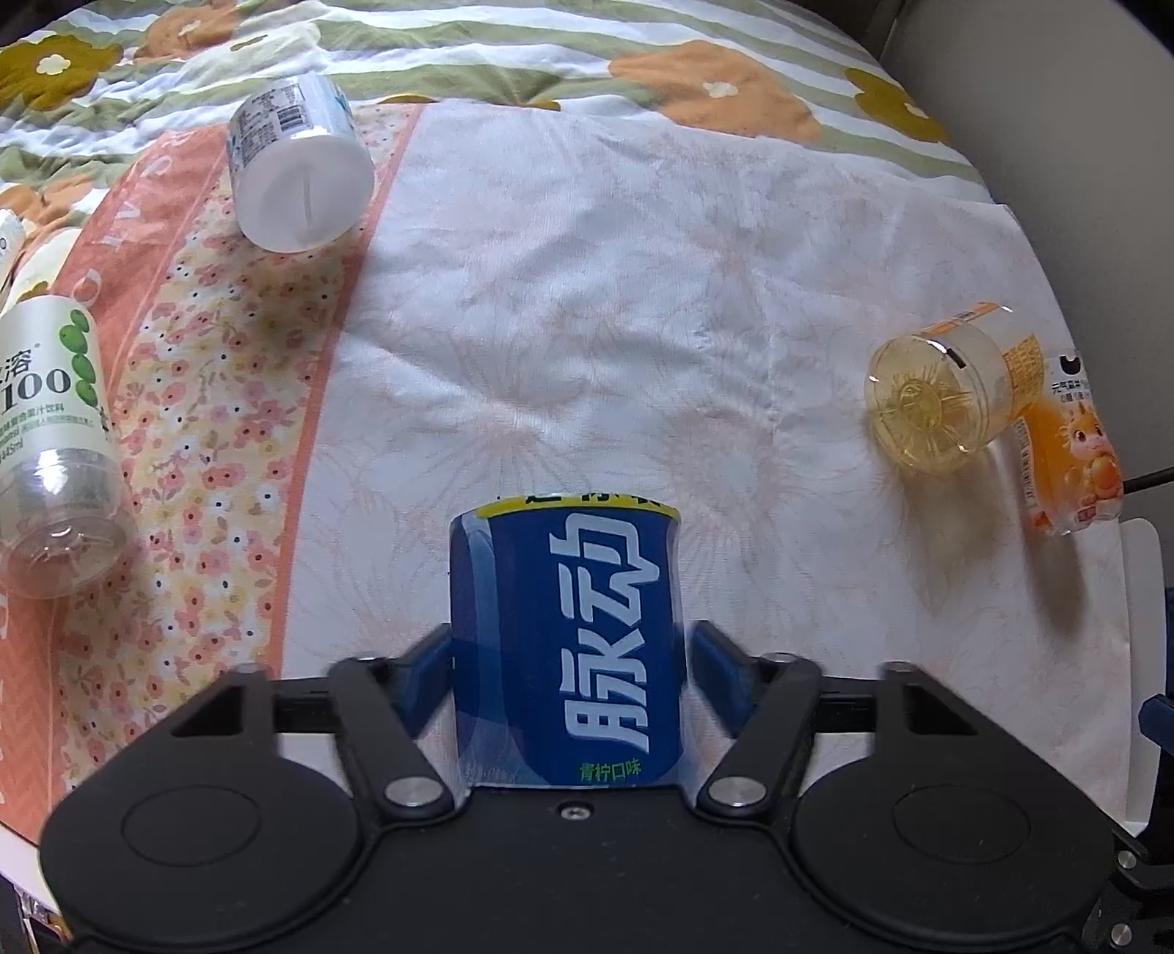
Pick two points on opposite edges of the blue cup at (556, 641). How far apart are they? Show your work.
Physical size ≈ 5.2 cm
Edge pixels: (453, 645), (682, 637)
Size in the image = √((682 - 453)² + (645 - 637)²) = 229 px
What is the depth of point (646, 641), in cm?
11.3
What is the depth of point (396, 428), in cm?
18.7
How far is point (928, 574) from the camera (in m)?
0.201
